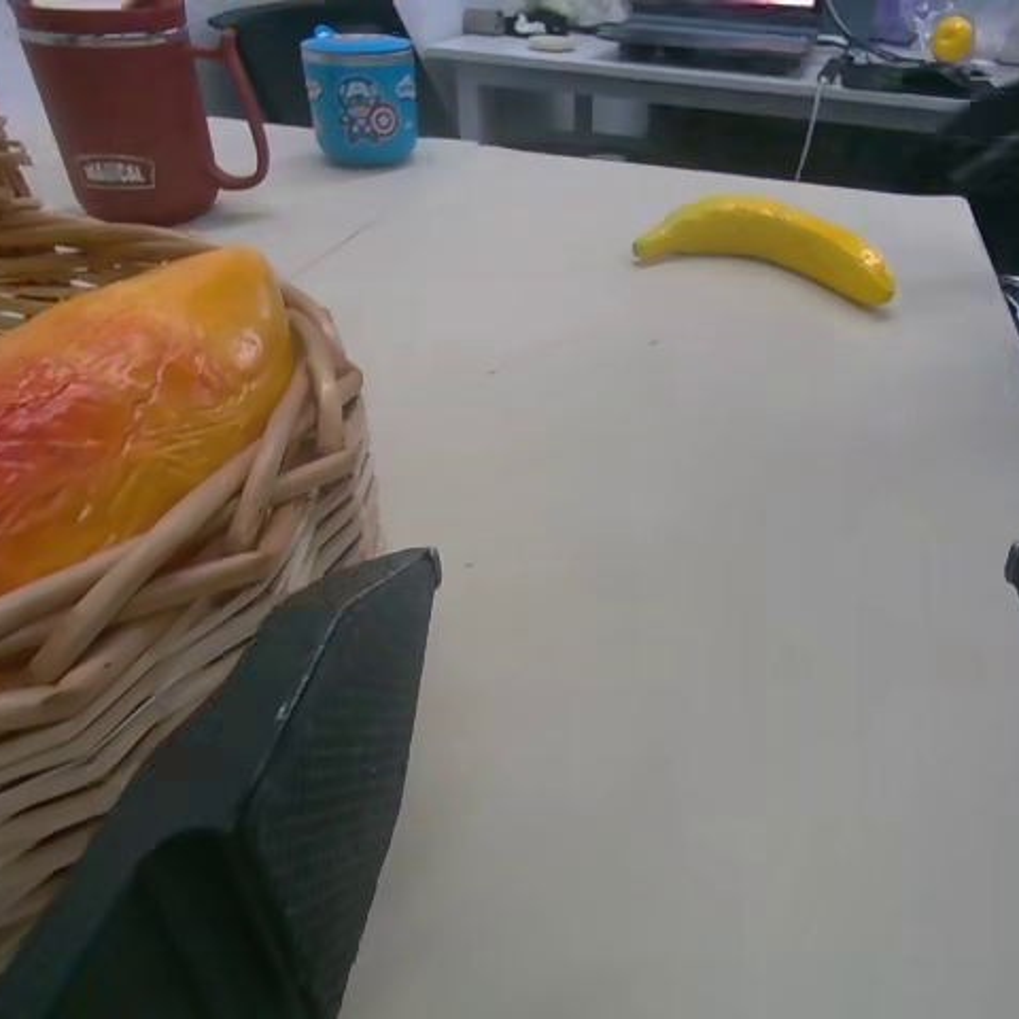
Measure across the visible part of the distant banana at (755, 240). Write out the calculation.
Real size ~ 14.1 cm
Endpoints: (659, 221), (890, 268)
Size in pixels = sqrt((890 - 659)**2 + (268 - 221)**2) = 236 px
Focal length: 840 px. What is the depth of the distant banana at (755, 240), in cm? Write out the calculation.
Depth = focal length * real size / size in pixels = 840 * 14.1 / 236 = 50.2 cm
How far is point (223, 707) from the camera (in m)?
0.065
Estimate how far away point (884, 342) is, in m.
0.441
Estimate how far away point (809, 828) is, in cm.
20.3
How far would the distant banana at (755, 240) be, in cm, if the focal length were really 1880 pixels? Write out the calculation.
Depth = focal length * real size / size in pixels = 1880 * 14.1 / 236 = 112.3 cm
